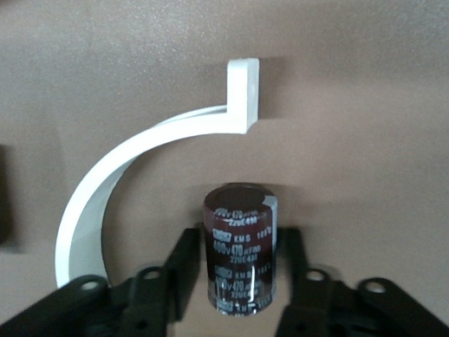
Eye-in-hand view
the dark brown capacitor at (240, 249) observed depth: 130 mm
